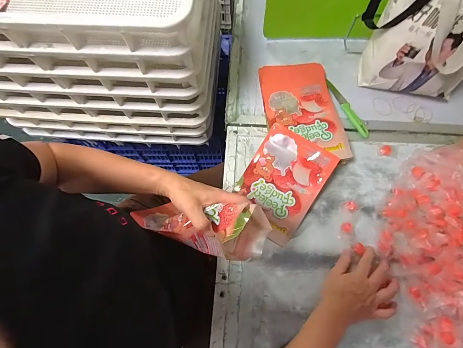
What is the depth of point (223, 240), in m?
0.377
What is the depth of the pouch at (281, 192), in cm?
55.3
